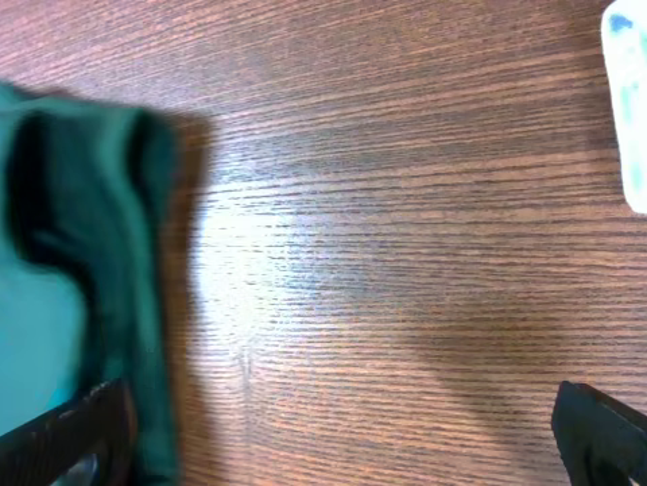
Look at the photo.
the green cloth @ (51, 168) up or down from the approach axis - up
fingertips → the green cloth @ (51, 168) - 18 centimeters
